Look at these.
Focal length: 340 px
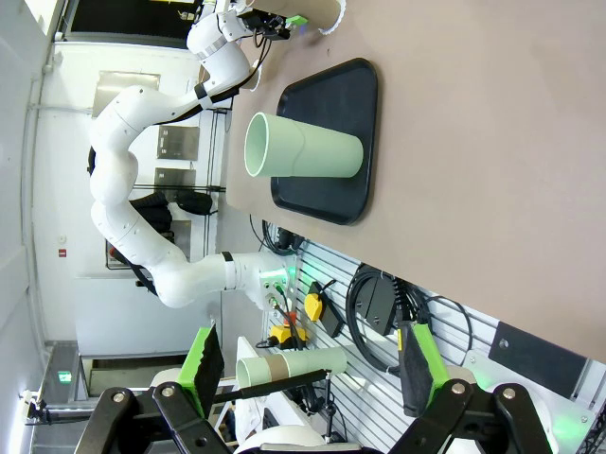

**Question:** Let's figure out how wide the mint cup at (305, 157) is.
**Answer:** 7.5 cm

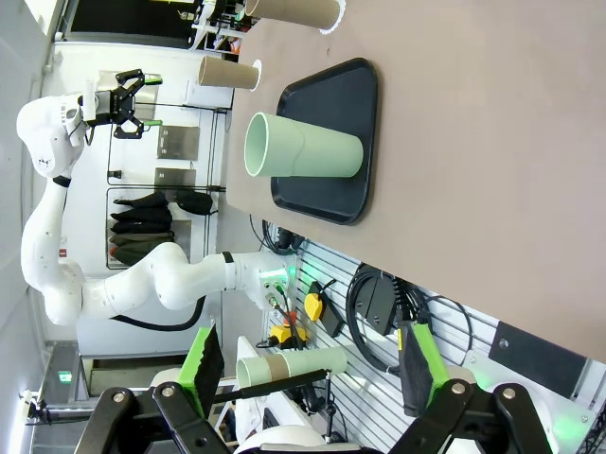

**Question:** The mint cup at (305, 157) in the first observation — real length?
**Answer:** 17.3 cm

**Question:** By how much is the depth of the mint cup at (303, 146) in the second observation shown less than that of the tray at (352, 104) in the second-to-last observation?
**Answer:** 7.4 cm

